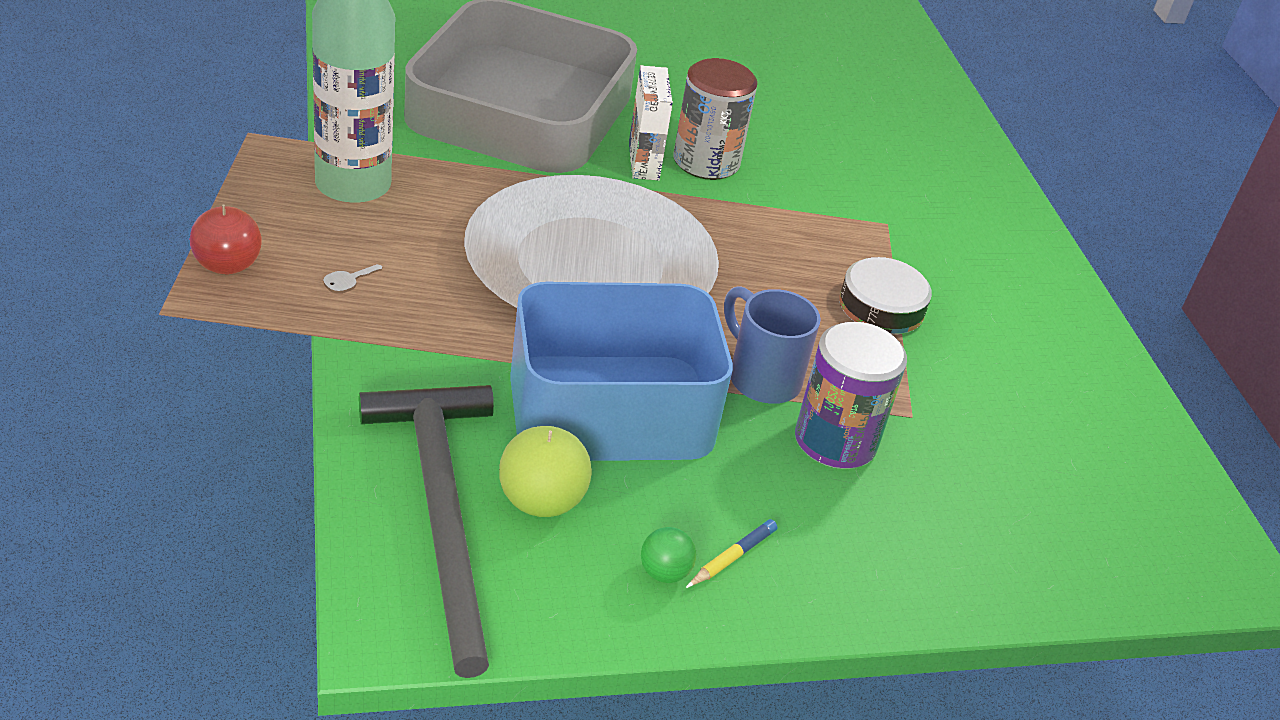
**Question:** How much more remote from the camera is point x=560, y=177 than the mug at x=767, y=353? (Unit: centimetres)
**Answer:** about 23 cm

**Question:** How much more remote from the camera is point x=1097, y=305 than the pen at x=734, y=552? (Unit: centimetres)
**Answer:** about 33 cm

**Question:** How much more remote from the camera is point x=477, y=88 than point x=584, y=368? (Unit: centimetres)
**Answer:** about 33 cm

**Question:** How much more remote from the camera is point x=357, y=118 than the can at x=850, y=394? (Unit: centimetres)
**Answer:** about 19 cm

